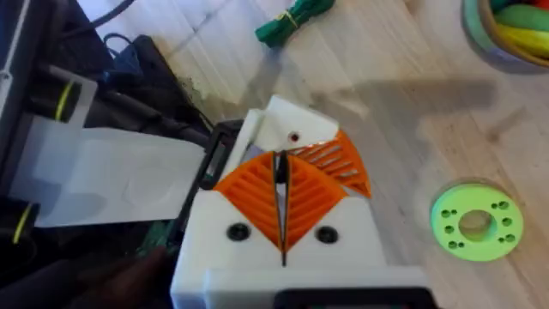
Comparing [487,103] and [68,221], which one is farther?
[487,103]

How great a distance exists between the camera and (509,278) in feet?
1.203

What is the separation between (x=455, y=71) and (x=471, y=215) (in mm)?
166

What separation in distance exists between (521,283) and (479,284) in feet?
0.138

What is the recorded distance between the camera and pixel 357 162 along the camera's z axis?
9.00 inches

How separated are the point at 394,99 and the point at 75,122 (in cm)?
31.9

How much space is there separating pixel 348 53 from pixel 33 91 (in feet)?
1.033

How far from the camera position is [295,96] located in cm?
39.7

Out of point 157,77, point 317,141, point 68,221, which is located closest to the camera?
point 68,221

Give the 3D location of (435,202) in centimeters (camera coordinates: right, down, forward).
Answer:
(18.6, 6.2, 37.2)

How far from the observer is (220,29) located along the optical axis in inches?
16.09

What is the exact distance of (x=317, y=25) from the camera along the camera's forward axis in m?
0.375

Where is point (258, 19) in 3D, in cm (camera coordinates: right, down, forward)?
(-2.5, -16.3, 39.2)

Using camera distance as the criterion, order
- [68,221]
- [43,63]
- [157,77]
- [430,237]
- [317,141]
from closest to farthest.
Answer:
[43,63] → [68,221] → [317,141] → [430,237] → [157,77]

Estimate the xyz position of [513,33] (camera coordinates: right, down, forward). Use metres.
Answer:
(0.194, -0.096, 0.258)

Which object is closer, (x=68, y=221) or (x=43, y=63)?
(x=43, y=63)

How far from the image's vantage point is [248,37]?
1.313ft

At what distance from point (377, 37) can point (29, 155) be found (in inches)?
13.36

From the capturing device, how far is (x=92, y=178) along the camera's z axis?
17.4 centimetres

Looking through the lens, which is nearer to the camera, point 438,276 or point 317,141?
point 317,141

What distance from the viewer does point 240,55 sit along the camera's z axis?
0.407 m

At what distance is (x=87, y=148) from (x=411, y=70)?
1.074 feet

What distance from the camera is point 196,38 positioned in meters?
0.420
